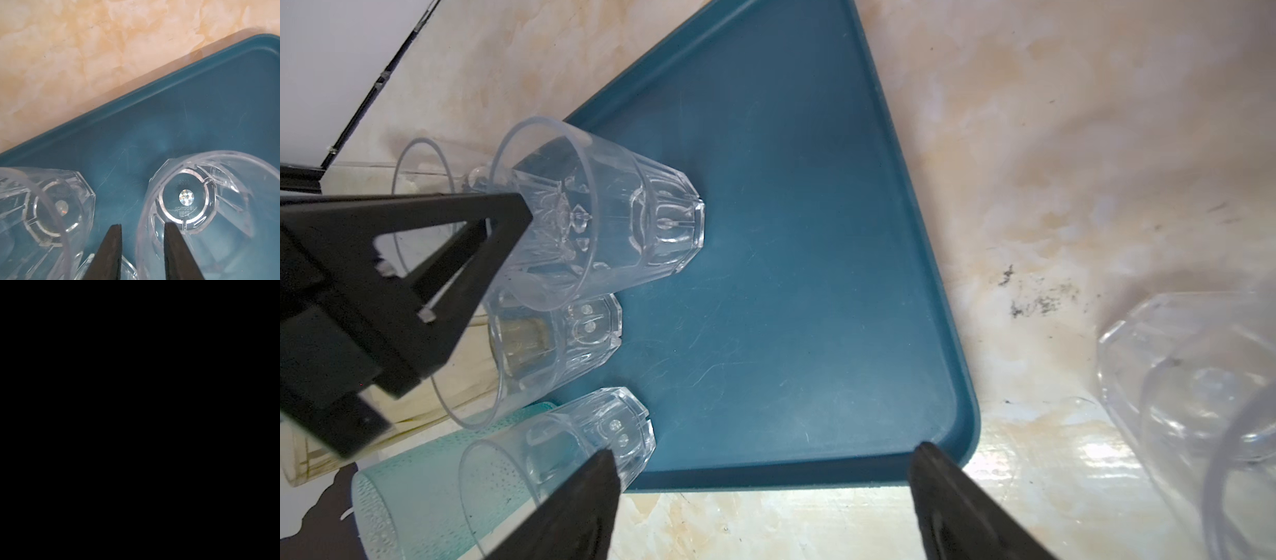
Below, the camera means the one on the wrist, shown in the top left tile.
Query: Should the jaws be shifted right to match up with the tray seen at 248,108?
Result: yes
Query: Project the fingertip-to-tray seen at 248,108 vector onto the approach axis: how long is it?
Result: 10.9 centimetres
Query: Does the hand have to go higher or lower in its camera image to point at the tray seen at 248,108?
Result: up
